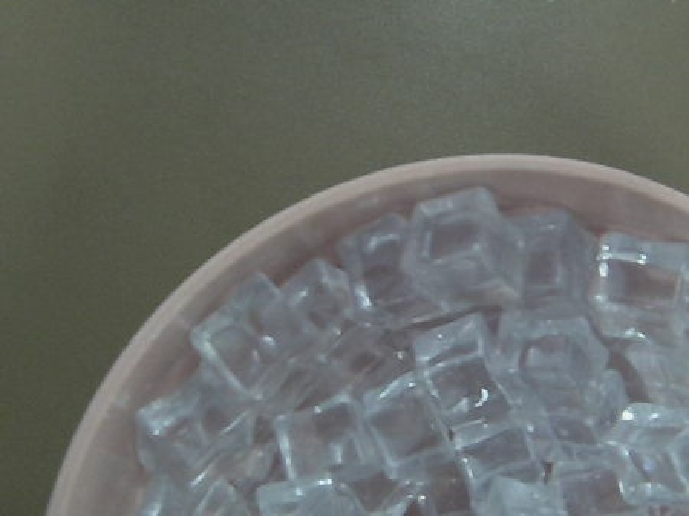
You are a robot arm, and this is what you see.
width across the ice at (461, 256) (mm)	30
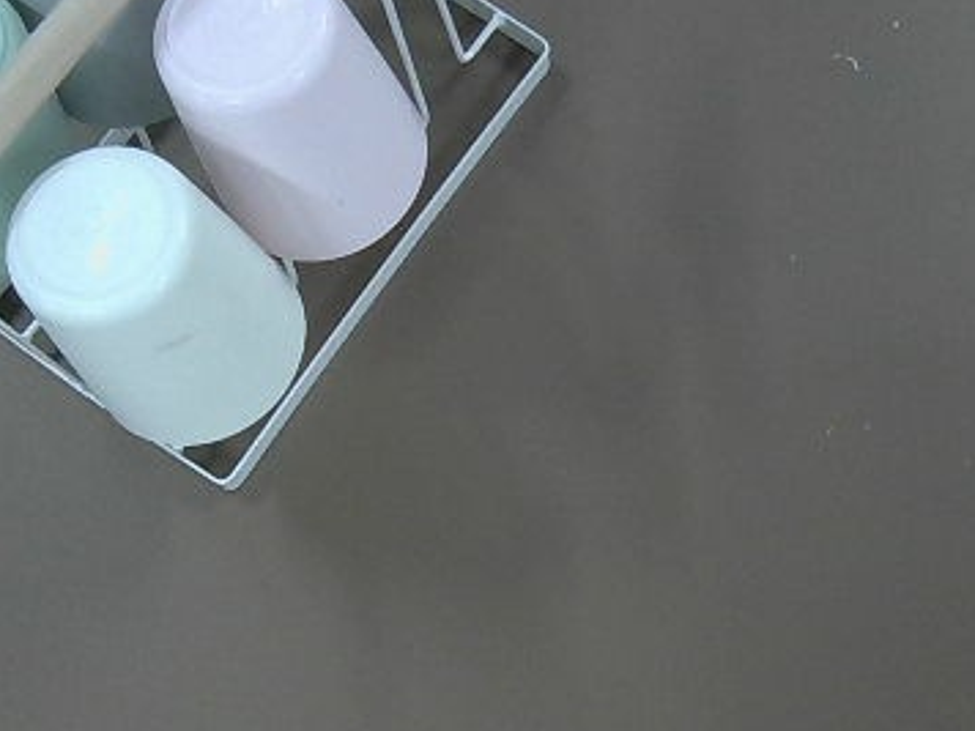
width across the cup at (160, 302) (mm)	65
